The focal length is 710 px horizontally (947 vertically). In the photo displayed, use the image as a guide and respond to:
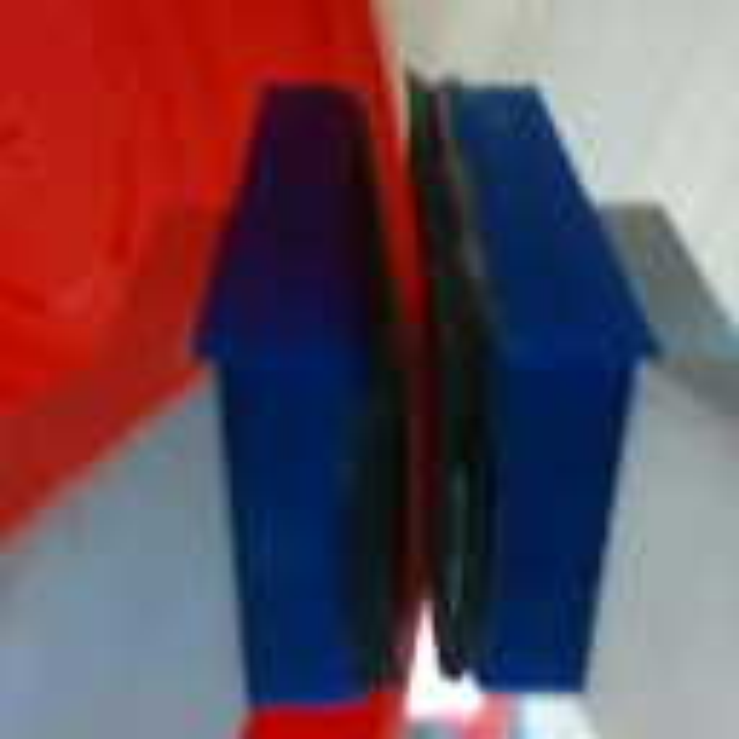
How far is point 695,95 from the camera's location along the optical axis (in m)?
0.319

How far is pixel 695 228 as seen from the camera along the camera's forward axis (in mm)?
333

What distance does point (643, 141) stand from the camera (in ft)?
1.071

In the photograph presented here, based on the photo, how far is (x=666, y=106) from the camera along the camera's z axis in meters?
0.322

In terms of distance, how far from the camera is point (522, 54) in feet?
1.057

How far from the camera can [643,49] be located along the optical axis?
0.317 m

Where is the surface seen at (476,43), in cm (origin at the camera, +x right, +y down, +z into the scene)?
(4.8, -11.1, 32.7)

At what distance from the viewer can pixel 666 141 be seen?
1.068 feet

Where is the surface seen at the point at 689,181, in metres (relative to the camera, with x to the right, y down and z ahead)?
(0.146, -0.064, 0.328)

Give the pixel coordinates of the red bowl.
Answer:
(118, 204)

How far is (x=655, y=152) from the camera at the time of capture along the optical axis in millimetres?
327
